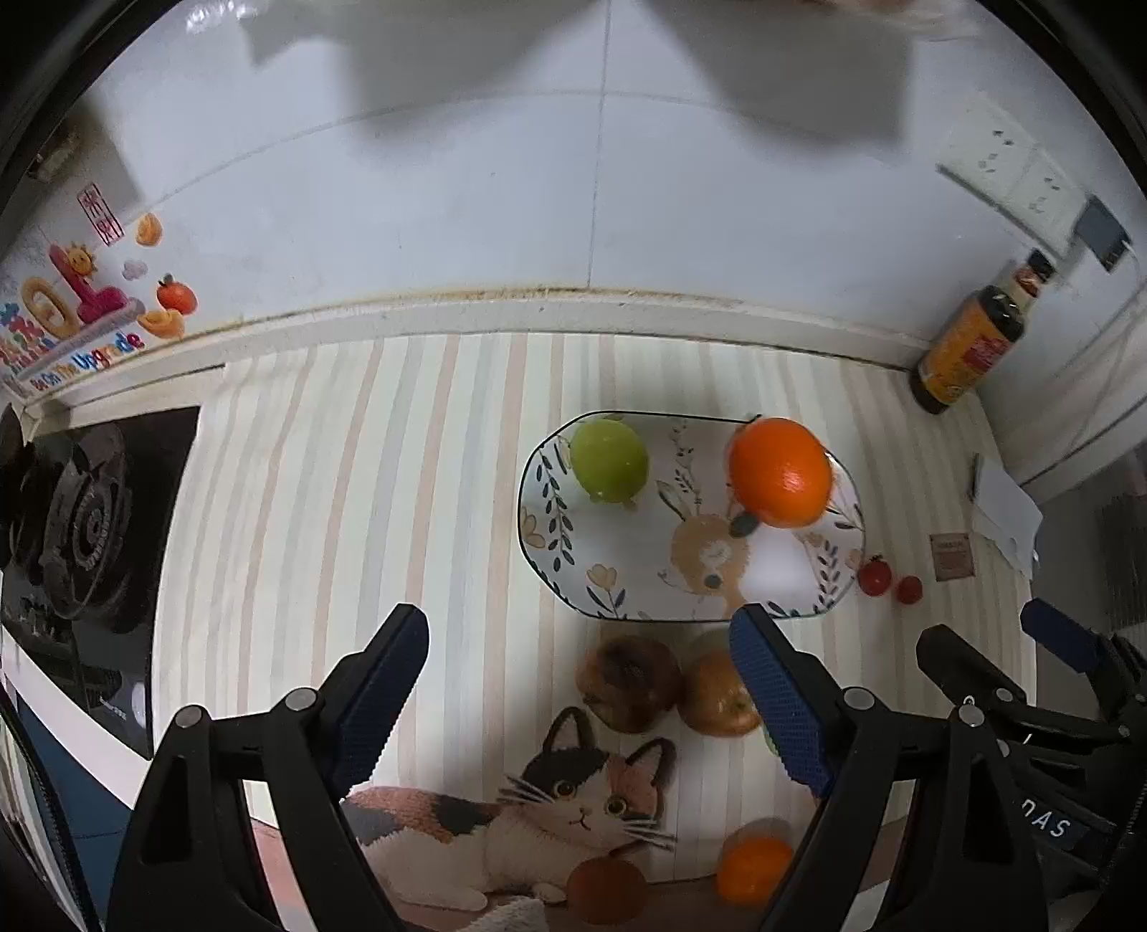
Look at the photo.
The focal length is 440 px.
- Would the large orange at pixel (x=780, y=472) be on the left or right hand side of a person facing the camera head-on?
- left
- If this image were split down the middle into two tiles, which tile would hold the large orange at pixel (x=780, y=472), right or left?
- right
